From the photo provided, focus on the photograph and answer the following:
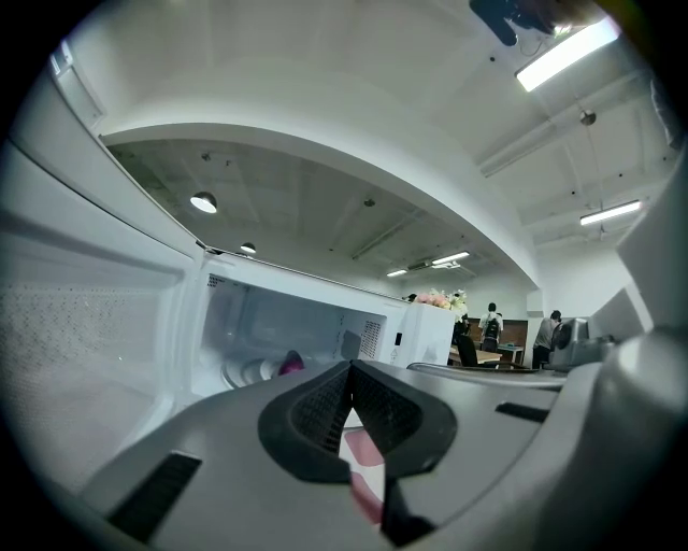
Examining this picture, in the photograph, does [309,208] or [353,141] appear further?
[309,208]

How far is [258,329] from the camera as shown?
16.65 inches

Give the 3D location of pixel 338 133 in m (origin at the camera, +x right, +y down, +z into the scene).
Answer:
(-0.058, -1.238, 1.139)

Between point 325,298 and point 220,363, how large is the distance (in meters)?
0.261

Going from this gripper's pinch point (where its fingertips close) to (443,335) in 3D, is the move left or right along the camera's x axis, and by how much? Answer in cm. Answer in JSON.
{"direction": "right", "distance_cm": 17.3}

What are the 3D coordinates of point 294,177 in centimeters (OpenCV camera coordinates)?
(-97.5, -191.8, 276.0)

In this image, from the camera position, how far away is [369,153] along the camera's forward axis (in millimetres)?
1200

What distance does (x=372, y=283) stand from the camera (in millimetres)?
5694

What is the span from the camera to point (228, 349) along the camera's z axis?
323 mm

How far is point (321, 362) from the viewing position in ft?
1.454

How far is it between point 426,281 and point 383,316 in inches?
229.58

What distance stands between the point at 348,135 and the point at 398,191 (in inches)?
26.98

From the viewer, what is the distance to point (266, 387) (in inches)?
2.48

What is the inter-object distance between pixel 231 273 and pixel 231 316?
238 mm

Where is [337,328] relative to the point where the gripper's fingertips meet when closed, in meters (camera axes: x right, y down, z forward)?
(-0.032, 0.107, 0.376)

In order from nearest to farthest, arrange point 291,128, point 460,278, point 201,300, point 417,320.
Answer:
1. point 201,300
2. point 417,320
3. point 291,128
4. point 460,278

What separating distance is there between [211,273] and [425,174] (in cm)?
186.2

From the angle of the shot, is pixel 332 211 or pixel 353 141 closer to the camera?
pixel 353 141

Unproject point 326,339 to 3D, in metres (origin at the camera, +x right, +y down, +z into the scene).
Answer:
(-0.057, 0.193, 0.476)

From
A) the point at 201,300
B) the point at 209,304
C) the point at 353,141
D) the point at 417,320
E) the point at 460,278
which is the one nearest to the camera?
the point at 201,300

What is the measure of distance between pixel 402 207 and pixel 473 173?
4.551ft

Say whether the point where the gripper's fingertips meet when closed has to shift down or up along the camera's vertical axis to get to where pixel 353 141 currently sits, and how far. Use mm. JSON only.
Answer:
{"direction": "up", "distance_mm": 1230}

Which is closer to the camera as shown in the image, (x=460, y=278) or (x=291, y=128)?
(x=291, y=128)

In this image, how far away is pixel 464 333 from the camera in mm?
998

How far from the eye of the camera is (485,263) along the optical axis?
11.980 feet

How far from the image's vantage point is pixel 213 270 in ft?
0.606

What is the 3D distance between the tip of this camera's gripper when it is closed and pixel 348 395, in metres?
0.031
